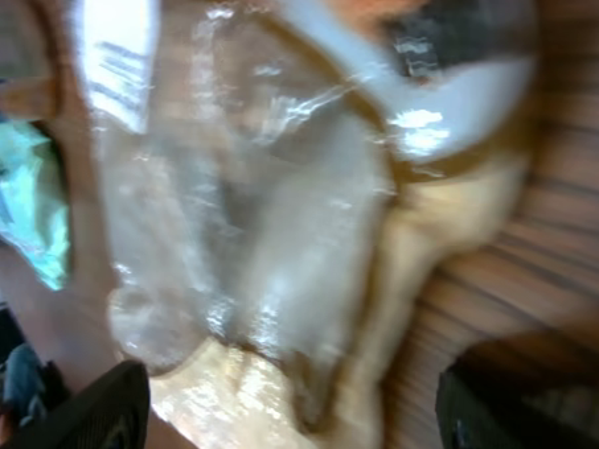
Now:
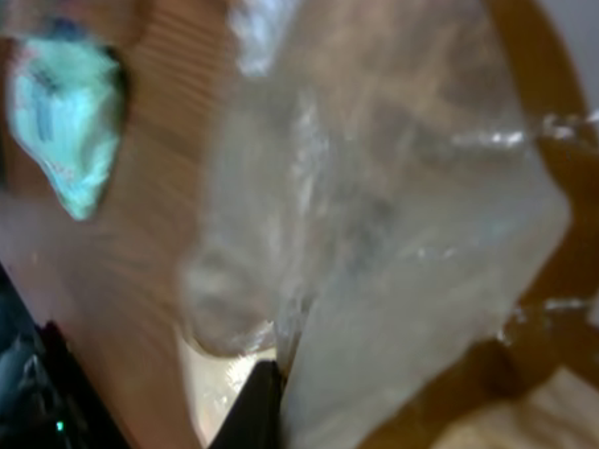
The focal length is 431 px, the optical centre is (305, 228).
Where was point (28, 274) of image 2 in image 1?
[29, 320]
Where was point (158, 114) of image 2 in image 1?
[79, 175]
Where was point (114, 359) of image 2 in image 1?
hidden
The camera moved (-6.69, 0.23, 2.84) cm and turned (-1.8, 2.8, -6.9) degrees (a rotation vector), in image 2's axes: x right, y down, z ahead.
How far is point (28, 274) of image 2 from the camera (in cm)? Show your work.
Same point in image 1: (29, 320)
Lens distortion: small
Corrected for the turn = (29, 320) rotated by (1.8, -2.8, 6.9) degrees = (-9, 273)
Shift in x = -9 - 28 = -37 px
Pixels from centre = -9 - 305 = -314 px
Depth = (focal length * move right - pixels from centre * move ahead) / shift = (431 * (-6.69) - (-314) * 2.84) / (-37) = (-2883.39 - (-891.76)) / (-37) = -1991.63 / (-37) = 53.8 cm
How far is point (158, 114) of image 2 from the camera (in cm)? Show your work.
Same point in image 1: (79, 175)
Lens distortion: small
Corrected for the turn = (79, 175) rotated by (1.8, -2.8, 6.9) degrees = (59, 131)
Shift in x = 59 - 158 = -99 px
Pixels from centre = 59 - 305 = -246 px
Depth = (focal length * move right - pixels from centre * move ahead) / shift = (431 * (-6.69) - (-246) * 2.84) / (-99) = (-2883.39 - (-698.64)) / (-99) = -2184.75 / (-99) = 22.1 cm
